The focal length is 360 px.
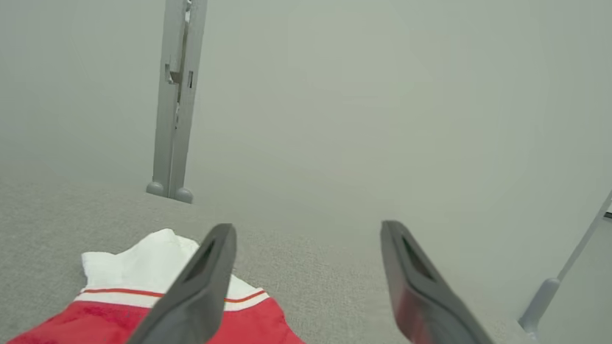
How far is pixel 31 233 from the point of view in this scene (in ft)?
1.103

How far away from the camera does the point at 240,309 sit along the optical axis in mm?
305

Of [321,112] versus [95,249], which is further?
[321,112]

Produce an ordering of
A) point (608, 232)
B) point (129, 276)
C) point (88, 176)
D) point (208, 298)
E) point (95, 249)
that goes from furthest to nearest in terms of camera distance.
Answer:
1. point (608, 232)
2. point (88, 176)
3. point (95, 249)
4. point (129, 276)
5. point (208, 298)

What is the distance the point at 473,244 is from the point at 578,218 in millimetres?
249

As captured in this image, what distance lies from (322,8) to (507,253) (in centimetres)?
70.6

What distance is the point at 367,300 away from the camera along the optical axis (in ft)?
1.268

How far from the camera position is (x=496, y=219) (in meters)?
0.856

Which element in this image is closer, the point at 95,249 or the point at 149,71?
the point at 95,249

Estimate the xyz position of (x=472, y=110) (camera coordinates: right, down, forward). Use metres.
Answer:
(0.347, -0.126, 0.782)

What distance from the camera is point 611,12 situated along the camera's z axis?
72.5cm

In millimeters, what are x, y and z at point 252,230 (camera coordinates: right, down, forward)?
(-70, 77, 466)

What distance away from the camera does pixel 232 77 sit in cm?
76.1

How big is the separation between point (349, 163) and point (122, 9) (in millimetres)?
557

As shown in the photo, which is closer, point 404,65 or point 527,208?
point 404,65

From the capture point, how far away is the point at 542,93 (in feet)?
2.534

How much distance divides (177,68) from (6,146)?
45.4cm

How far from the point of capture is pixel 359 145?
2.636ft

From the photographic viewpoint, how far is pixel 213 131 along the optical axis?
0.797m

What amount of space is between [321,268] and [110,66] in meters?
0.634

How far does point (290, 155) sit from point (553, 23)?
0.578m

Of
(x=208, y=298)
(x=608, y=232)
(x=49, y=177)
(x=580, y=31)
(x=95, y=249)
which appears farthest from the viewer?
(x=608, y=232)

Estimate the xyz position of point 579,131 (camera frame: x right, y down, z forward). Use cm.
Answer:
(58.8, -8.6, 79.5)
